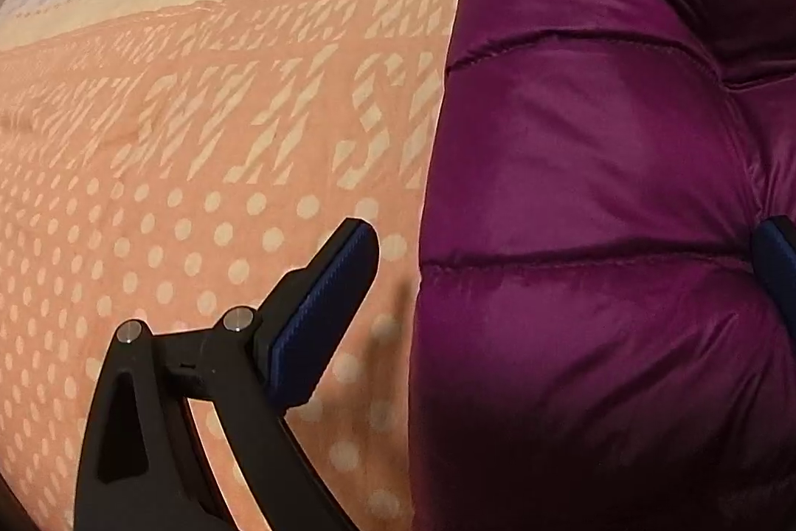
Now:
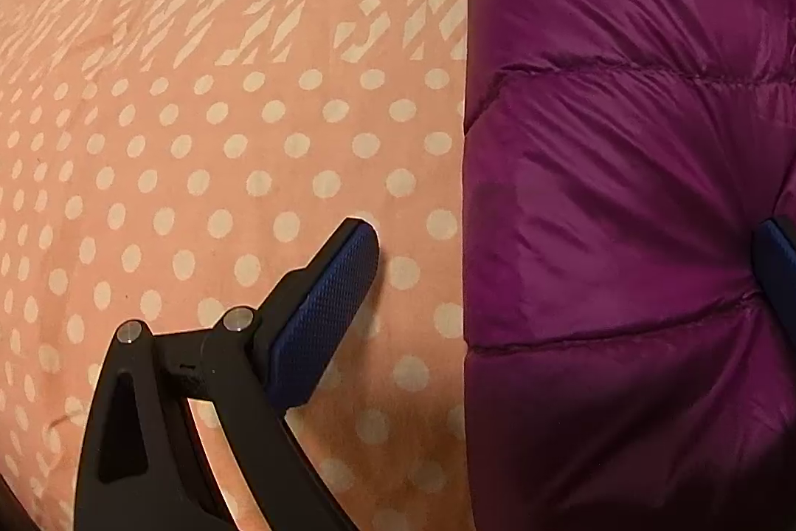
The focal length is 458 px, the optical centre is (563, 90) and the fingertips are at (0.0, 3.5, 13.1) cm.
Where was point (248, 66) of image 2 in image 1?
[252, 185]
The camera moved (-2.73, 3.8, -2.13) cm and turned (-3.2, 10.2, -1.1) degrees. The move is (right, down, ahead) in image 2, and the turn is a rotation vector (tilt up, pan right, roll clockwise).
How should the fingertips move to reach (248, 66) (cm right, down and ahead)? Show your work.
In image 1: (252, 185)
Lens distortion: too large to triangulate
Depth: about 15.1 cm
Right of the camera: about -12.6 cm
Down from the camera: about -1.0 cm
From the fingertips = (right, down, depth) - fingertips = (-12.6, -1.0, 15.1) - (0.0, 3.5, 13.1) = (-12.6, -4.5, 2.0) cm
Between the fingers? no
